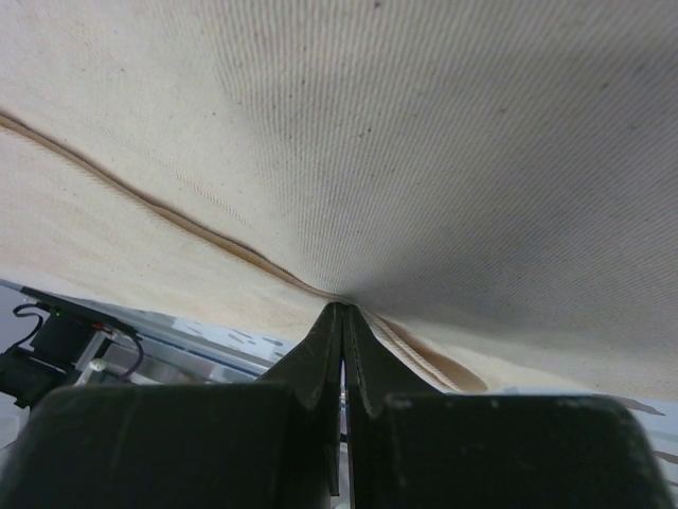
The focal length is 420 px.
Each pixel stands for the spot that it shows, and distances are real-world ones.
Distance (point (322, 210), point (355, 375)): 3.4cm.
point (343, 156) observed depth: 7.0cm.
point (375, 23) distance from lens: 4.8cm.
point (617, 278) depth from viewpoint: 7.5cm.
